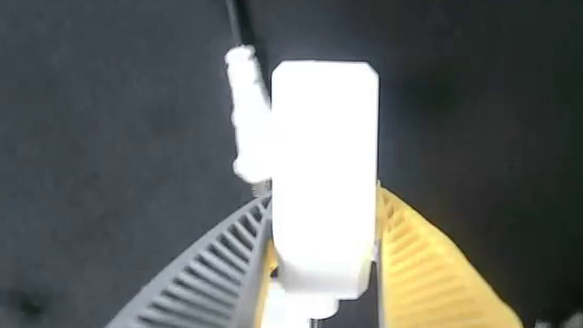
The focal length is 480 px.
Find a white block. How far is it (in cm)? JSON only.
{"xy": [326, 150], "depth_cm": 10.4}
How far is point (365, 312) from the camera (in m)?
0.177
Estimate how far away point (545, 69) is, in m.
0.140
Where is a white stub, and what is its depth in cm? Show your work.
Pixel: (243, 102)
Edges: (244, 45), (255, 184)
Span in the image = sqrt((255 - 244)**2 + (184 - 45)**2) = 139 px
Actual span ~ 4.1 cm
Depth = focal length * actual span / span in the image = 480 * 4.1 / 139 = 14.2 cm
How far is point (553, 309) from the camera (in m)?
0.174
